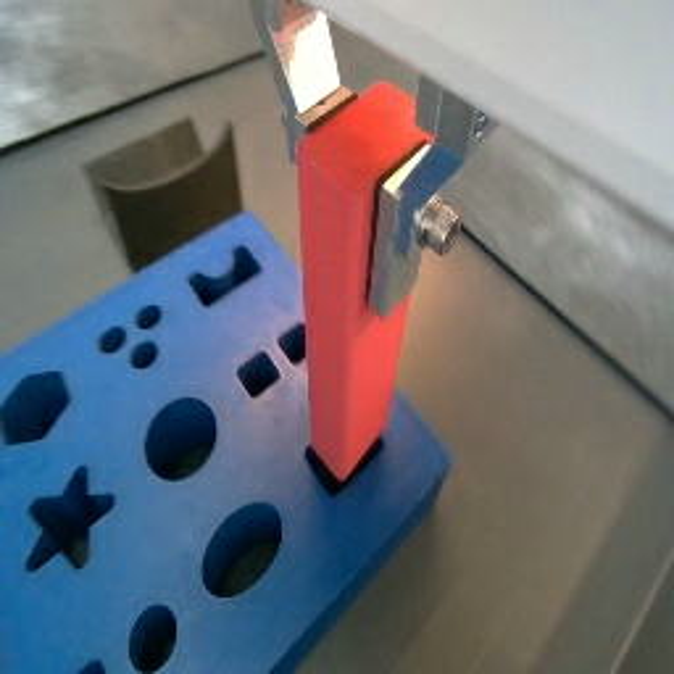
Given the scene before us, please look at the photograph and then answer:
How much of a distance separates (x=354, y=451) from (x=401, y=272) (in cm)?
9.7

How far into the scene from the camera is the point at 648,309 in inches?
13.06

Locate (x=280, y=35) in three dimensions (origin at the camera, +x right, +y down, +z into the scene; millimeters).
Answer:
(-14, -65, 116)

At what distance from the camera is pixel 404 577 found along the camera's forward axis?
260 mm

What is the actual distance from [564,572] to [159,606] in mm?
244

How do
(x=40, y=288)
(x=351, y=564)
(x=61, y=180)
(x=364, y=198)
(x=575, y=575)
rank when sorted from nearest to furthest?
(x=364, y=198), (x=351, y=564), (x=575, y=575), (x=40, y=288), (x=61, y=180)

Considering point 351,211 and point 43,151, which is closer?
point 351,211

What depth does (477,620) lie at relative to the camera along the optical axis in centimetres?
24.8

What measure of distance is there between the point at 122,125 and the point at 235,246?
0.294 m

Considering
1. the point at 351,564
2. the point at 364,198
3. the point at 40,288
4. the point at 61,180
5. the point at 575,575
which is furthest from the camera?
the point at 61,180

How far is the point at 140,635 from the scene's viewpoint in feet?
0.671

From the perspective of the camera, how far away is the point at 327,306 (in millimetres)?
156

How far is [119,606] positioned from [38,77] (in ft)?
1.602

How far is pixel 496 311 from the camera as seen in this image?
37.1 cm

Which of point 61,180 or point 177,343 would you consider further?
point 61,180

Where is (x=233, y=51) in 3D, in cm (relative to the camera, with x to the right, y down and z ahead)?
(-13.8, -31.1, 58.7)

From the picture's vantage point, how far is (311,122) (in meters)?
0.127

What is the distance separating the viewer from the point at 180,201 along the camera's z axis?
1.238 ft

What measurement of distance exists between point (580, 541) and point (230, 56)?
0.600 m

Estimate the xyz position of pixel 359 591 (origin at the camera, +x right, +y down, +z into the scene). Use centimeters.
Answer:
(1.8, 11.3, 24.5)

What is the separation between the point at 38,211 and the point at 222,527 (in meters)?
0.363

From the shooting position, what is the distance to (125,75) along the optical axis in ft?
1.705

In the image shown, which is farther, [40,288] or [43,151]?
[43,151]
